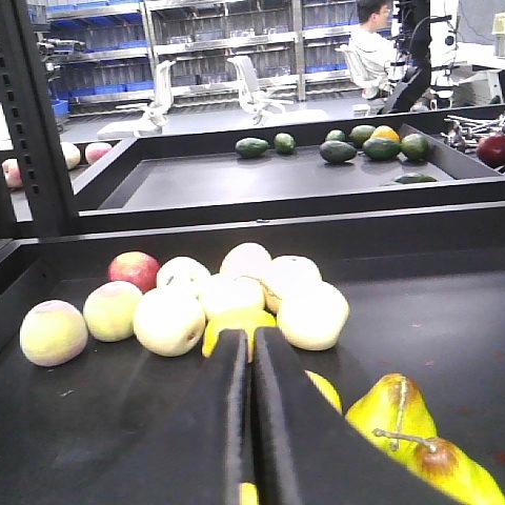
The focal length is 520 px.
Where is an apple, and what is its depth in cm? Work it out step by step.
Pixel: (53, 331)
Endpoints: (40, 303), (64, 362)
Size in the image = √((64 − 40)² + (362 − 303)²) = 64 px
Actual size ≈ 7.9 cm
Distance from the camera = focal length × actual size / size in the image = 520 × 7.9 / 64 = 64.2 cm
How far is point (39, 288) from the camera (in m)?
0.838
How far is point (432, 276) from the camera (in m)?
0.760
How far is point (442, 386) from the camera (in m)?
0.534
